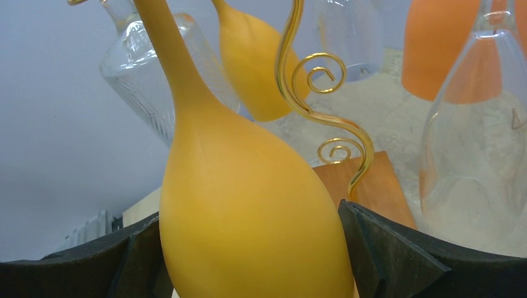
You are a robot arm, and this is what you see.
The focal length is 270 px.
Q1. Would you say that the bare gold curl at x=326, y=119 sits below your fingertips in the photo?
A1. No.

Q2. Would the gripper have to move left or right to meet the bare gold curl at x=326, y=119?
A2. Right.

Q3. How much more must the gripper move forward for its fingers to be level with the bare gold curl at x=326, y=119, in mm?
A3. ~111 mm.

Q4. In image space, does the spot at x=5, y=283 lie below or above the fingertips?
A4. Below.

